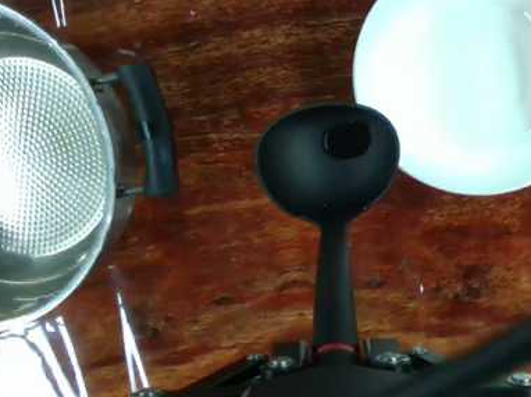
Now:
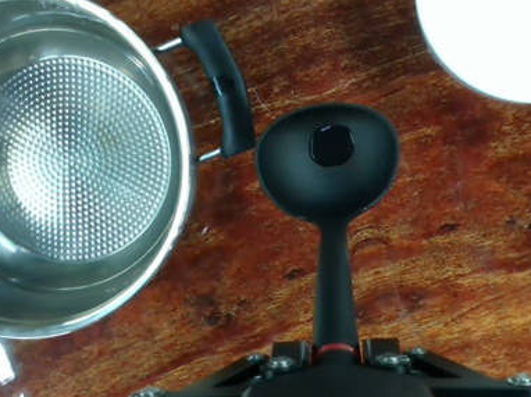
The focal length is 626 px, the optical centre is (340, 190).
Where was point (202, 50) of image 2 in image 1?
[135, 91]
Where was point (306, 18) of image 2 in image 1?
[264, 56]
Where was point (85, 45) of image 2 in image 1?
[45, 54]
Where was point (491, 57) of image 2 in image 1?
[436, 129]
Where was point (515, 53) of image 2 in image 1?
[463, 126]
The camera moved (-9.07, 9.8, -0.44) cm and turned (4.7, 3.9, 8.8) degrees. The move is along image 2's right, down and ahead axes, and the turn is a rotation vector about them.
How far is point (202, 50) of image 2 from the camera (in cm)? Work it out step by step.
In image 1: (135, 91)
Lens distortion: small
Corrected for the turn = (135, 91) rotated by (-4.7, -3.9, -8.8) degrees = (79, 177)
Shift in y = 177 - 50 = 127 px
Pixels from centre = 177 - 190 = -13 px
Depth = (focal length × move down - pixels from centre × move ahead) / shift = (626 × 9.8 - (-13) × (-0.44)) / 127 = (6134.8 - 5.72) / 127 = 6129.08 / 127 = 48.3 cm
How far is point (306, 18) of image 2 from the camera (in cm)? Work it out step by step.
In image 1: (264, 56)
Lens distortion: small
Corrected for the turn = (264, 56) rotated by (-4.7, -3.9, -8.8) degrees = (206, 124)
Shift in y = 124 - 18 = 106 px
Pixels from centre = 124 - 190 = -66 px
Depth = (focal length × move down - pixels from centre × move ahead) / shift = (626 × 9.8 - (-66) × (-0.44)) / 106 = (6134.8 - 29.04) / 106 = 6105.76 / 106 = 57.6 cm
